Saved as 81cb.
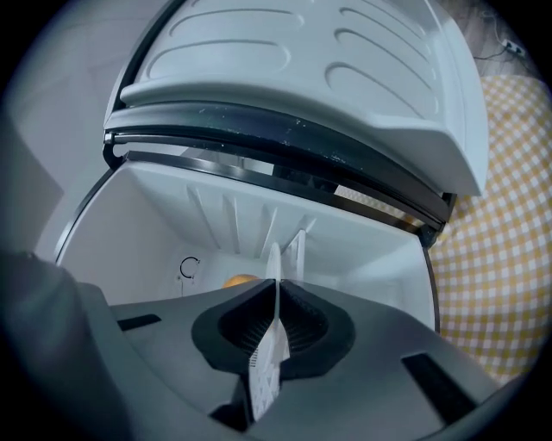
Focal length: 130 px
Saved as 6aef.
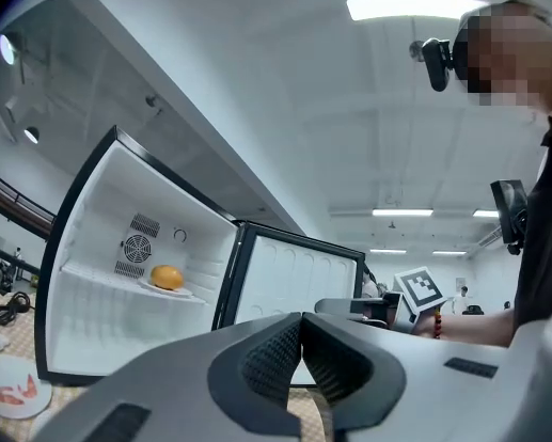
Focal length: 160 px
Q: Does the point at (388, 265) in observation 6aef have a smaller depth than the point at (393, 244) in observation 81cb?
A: Nope
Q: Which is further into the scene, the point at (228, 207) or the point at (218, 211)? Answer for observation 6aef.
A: The point at (228, 207)
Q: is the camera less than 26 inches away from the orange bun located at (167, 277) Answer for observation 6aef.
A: Yep
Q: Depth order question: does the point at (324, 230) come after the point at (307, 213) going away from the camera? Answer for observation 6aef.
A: Yep
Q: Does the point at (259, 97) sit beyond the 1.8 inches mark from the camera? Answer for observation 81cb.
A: Yep
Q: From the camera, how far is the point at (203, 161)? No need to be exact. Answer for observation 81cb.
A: About 4 inches
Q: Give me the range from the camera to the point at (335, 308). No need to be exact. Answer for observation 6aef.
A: About 8 inches
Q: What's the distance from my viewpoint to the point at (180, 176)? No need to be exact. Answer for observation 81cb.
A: About 4 inches
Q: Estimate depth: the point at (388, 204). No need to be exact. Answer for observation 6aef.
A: About 141 inches
